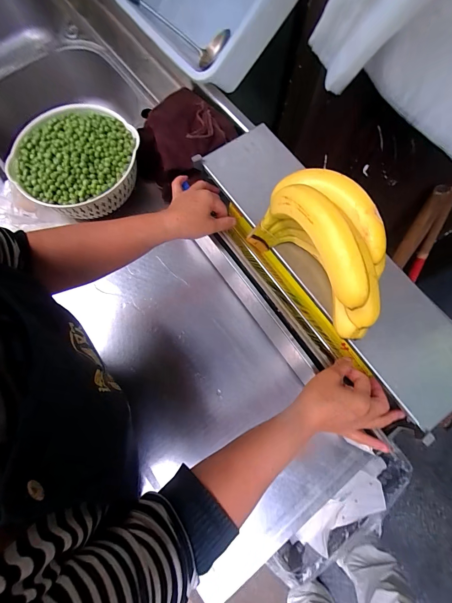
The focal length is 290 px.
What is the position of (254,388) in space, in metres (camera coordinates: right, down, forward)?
(0.051, 0.154, 0.520)

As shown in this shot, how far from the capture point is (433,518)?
119.0cm

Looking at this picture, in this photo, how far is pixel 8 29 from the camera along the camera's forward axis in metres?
0.977

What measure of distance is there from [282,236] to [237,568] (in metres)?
0.511

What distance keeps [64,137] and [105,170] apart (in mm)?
114

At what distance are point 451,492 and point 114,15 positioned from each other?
2074mm

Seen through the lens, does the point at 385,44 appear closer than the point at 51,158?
Yes

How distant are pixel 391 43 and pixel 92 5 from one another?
103.1 cm

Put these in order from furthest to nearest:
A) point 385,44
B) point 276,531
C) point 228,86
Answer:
point 228,86, point 276,531, point 385,44

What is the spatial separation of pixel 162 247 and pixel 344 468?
517 millimetres

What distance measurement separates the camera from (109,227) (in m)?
0.381

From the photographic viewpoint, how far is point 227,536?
28.4cm

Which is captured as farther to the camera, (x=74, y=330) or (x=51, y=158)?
(x=51, y=158)

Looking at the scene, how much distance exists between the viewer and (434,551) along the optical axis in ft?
3.812

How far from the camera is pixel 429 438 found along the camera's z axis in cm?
35.8

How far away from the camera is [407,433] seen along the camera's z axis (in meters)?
1.250

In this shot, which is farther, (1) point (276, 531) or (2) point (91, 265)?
(1) point (276, 531)

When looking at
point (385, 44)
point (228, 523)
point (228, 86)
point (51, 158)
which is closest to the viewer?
point (228, 523)

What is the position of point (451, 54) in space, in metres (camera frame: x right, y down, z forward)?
(0.250, -0.274, 0.326)

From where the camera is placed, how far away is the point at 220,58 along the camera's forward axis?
2.216 feet

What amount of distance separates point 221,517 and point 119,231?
34.6 cm

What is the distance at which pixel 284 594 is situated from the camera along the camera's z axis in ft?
3.494

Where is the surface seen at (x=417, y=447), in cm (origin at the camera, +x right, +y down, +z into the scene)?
(80.7, 61.6, 124.1)
